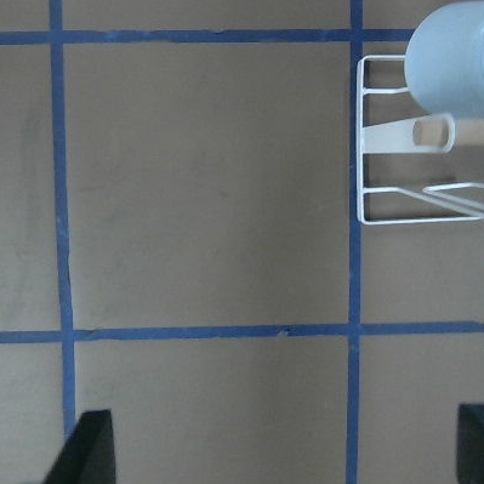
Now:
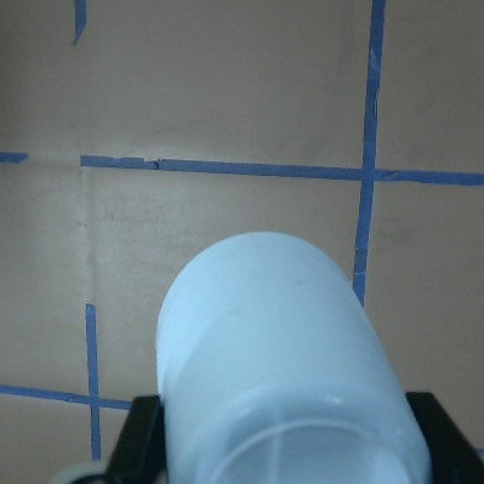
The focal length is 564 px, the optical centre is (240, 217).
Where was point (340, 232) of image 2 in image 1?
[46, 394]
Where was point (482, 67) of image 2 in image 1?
[159, 231]
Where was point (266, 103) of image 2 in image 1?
out of view
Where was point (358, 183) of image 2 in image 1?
[59, 345]
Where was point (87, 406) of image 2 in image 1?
out of view
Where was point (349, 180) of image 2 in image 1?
[50, 342]
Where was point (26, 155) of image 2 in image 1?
out of view
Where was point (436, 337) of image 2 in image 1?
out of view
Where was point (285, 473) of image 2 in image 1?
out of view
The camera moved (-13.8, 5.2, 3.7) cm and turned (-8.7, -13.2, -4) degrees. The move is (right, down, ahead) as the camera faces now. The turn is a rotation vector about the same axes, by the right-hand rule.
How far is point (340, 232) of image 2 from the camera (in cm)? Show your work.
In image 1: (46, 394)
Lens distortion: small
Without the rotation = (46, 394) rotated by (8.7, 13.2, 4) degrees = (179, 289)
Parallax in x = 179 - 340 = -161 px
Pixels from centre = 179 - 240 = -61 px
Depth = (focal length × move right - pixels from centre × move ahead) / parallax = (564 × (-13.8) - (-61) × 3.7) / (-161) = (-7783.2 - (-225.7)) / (-161) = -7557.5 / (-161) = 46.9 cm
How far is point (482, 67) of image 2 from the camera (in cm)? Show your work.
In image 1: (159, 231)
Lens distortion: small
Without the rotation = (159, 231) rotated by (8.7, 13.2, 4) degrees = (292, 144)
Parallax in x = 292 - 482 = -190 px
Pixels from centre = 292 - 240 = 52 px
Depth = (focal length × move right - pixels from centre × move ahead) / parallax = (564 × (-13.8) - 52 × 3.7) / (-190) = (-7783.2 - 192.4) / (-190) = -7975.6 / (-190) = 42.0 cm
